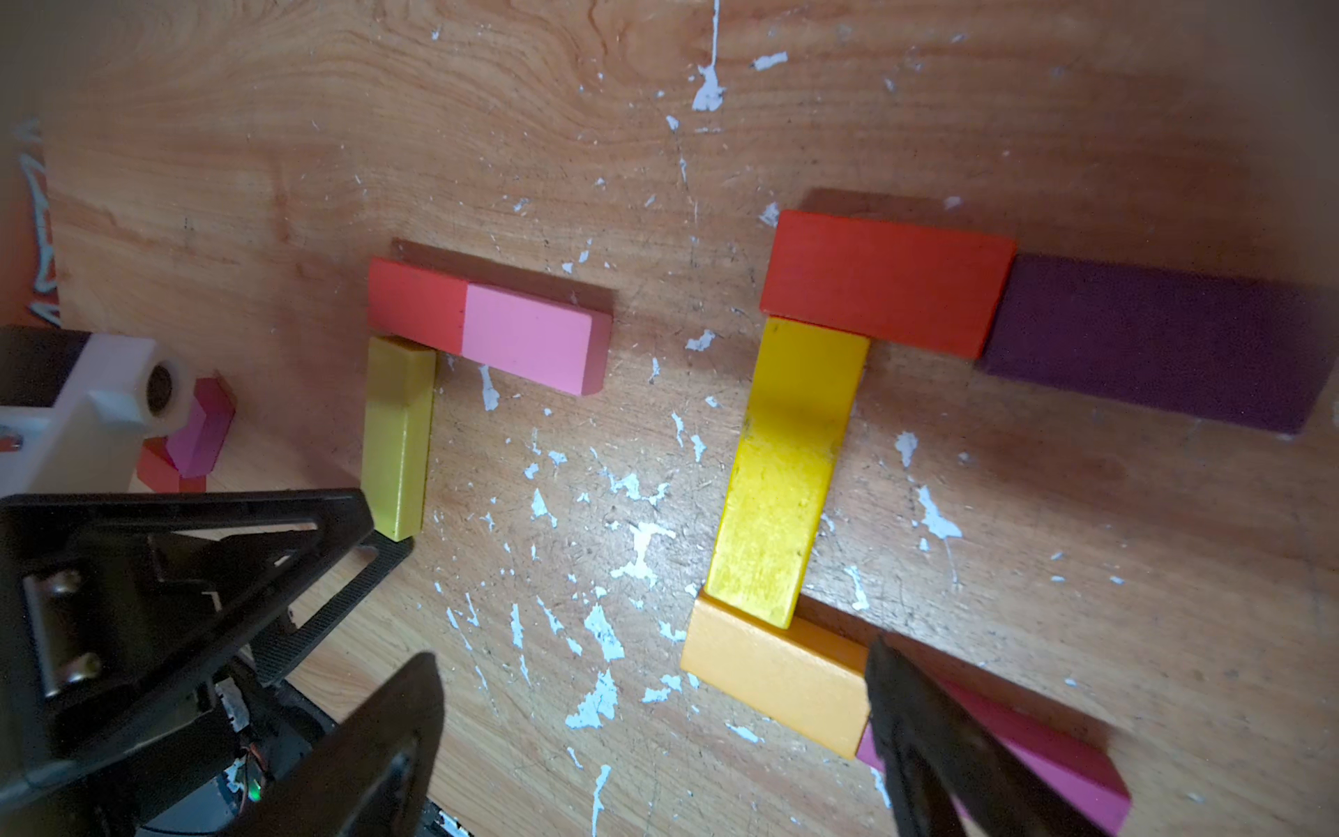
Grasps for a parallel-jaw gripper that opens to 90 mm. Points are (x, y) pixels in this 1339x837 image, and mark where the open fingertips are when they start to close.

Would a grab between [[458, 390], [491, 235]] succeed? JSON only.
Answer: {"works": true}

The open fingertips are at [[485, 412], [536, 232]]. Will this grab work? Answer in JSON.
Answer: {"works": true}

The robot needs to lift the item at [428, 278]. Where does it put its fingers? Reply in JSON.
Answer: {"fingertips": [[480, 382], [494, 254]]}

